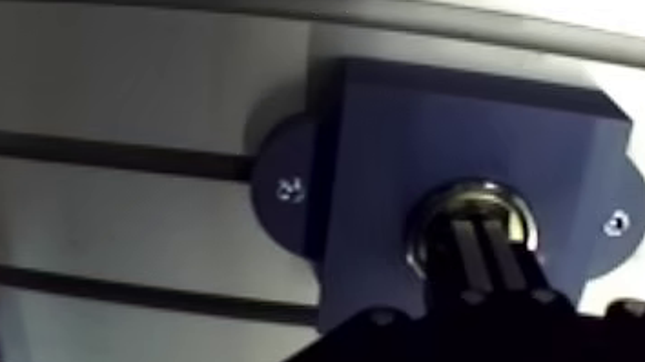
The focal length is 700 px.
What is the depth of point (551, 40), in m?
0.19
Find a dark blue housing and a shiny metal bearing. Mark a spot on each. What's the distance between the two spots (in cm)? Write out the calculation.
Dark blue housing: pixel (367, 170), depth ≈ 17.6 cm
Shiny metal bearing: pixel (476, 202), depth ≈ 17.5 cm
Difference in the image plane ≈ 2.9 cm
Depth difference = 17.6 - 17.5 = 0.1 cm
Total distance = √(difference in the image plane² + depth difference²) = √(2.9² + 0.1²) = 2.9 cm
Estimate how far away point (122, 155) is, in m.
0.20
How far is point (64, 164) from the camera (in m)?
0.20
